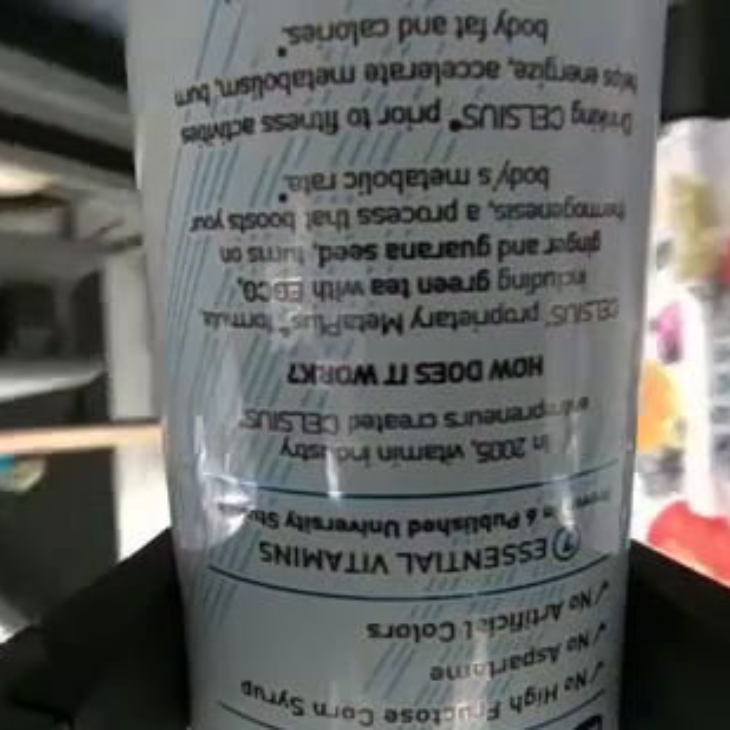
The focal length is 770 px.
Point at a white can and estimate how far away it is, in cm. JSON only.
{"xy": [386, 405], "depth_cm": 6.8}
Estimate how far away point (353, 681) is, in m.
0.07
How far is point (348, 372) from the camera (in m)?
0.07
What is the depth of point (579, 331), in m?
0.07
